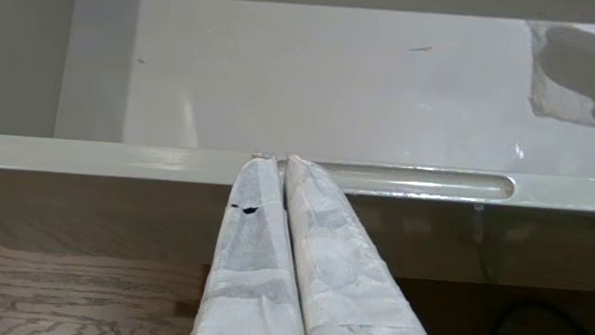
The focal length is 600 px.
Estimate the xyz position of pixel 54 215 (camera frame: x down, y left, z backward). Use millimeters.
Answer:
(31, 160, -377)

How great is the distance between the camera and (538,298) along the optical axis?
942 mm

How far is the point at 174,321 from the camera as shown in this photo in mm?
862

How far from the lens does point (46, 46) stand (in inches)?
19.15

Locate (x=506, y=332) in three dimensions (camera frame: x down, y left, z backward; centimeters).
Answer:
(24.8, -30.9, -91.9)

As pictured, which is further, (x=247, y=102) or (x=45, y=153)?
(x=247, y=102)

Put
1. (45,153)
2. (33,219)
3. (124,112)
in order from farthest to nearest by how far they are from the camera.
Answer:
(124,112) > (33,219) > (45,153)

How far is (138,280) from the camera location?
0.877 metres

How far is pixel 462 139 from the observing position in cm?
56.8

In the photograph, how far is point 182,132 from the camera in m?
0.537

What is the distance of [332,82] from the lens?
57.3cm

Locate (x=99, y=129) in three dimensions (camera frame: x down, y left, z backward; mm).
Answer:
(-34, 179, -525)

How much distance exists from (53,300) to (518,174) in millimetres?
733

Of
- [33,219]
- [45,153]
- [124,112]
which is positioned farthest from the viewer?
[124,112]

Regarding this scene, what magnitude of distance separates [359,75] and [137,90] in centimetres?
20.8

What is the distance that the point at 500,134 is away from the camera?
57.3cm

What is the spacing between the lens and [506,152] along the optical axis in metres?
0.568

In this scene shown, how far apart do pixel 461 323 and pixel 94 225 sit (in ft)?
2.207

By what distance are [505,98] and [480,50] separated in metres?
0.054

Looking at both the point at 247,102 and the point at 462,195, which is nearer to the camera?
the point at 462,195

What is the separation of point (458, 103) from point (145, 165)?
0.360m

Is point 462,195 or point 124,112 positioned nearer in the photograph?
point 462,195

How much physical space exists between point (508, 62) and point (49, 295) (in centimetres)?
68.7
